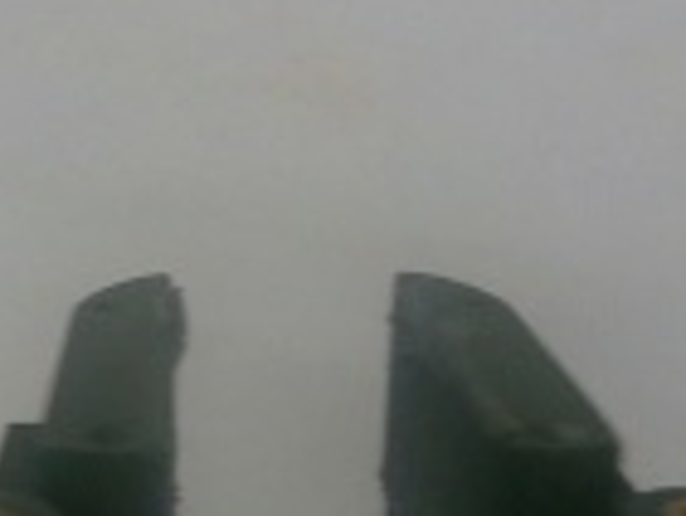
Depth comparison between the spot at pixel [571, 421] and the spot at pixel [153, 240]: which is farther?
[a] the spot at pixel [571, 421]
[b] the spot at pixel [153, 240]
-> [b] the spot at pixel [153, 240]
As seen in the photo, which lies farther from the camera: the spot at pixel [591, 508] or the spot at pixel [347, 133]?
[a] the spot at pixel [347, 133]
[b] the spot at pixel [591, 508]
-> [a] the spot at pixel [347, 133]
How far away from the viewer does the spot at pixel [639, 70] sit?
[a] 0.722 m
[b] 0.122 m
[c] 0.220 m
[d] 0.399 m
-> [c] 0.220 m
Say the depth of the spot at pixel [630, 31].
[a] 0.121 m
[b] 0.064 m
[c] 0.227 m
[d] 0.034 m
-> [c] 0.227 m
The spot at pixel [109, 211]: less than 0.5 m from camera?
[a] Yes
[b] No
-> [a] Yes
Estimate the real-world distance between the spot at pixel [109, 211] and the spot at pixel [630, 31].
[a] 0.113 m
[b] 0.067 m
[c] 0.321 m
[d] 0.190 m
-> [a] 0.113 m
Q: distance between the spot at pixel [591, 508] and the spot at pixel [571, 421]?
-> 0.007 m
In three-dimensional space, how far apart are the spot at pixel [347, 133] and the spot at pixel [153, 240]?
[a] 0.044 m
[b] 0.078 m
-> [a] 0.044 m
